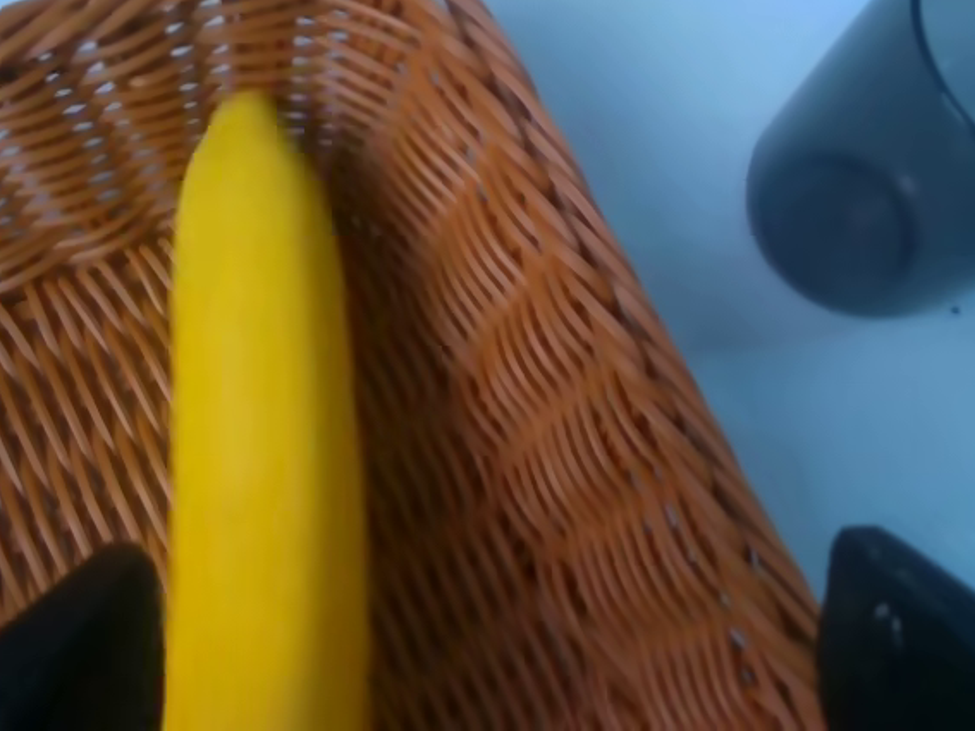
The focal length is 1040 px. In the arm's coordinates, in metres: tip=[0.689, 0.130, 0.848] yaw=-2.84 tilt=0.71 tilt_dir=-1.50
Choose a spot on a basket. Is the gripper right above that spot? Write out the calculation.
Basket: at (582, 571)
Going straight down, the gripper lands at: (373, 602)
Gap right in the picture ~ 0.041 m
Gap up in the picture ~ 0.005 m
Picture right, in the arm's axes = (cos(yaw), sin(yaw)) = (cos(-2.84), sin(-2.84)) = (-0.955, -0.297)
Picture up, in the arm's axes = (-sin(yaw), cos(yaw)) = (0.297, -0.955)
Move = gap right * picture right + gap up * picture up = 0.041 * (-0.955, -0.297) + 0.005 * (0.297, -0.955) = (-0.038, -0.017) m
Goal = tip + move = (0.689, 0.130) + (-0.038, -0.017) = (0.651, 0.113) m
Distance to move = sqrt((-0.038)**2 + (-0.017)**2) = 0.042 m
Lined up (within 0.02 m)? 0.042 >= 0.02, so no
